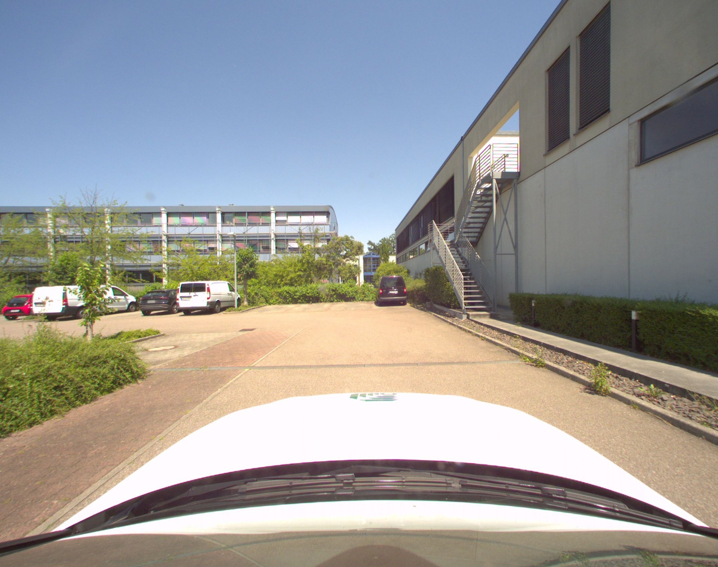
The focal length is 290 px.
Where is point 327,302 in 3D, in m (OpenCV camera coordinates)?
(-2.30, 1.41, 21.95)

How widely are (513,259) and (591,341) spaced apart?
19.2ft

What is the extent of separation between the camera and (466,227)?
13.6 meters

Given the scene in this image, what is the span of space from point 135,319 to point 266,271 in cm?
908

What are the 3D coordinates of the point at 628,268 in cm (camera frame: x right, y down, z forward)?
(604, -34, 628)

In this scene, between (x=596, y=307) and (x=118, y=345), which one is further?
(x=596, y=307)

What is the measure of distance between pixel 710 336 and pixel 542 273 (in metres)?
5.78

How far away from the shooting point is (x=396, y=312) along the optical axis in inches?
559

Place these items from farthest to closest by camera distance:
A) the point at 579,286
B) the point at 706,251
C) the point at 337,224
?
the point at 337,224 → the point at 579,286 → the point at 706,251

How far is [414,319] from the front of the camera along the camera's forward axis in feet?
38.2

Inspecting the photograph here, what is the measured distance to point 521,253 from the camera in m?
10.5

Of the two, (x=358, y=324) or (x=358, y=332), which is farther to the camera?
(x=358, y=324)

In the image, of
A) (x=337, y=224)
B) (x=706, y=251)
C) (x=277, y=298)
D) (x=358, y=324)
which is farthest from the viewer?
(x=337, y=224)

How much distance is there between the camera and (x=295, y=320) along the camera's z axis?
12965 millimetres

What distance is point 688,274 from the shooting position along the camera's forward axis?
5108mm

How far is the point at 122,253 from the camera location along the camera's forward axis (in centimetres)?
2880

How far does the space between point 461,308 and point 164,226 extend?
3377cm

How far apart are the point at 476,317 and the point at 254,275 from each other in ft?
48.0

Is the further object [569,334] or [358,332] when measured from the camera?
[358,332]

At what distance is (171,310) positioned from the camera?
1759 centimetres

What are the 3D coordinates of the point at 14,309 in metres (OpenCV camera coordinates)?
(-19.85, 1.48, 17.58)

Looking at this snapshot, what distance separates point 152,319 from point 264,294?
7444mm

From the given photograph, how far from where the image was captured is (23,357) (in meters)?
4.20
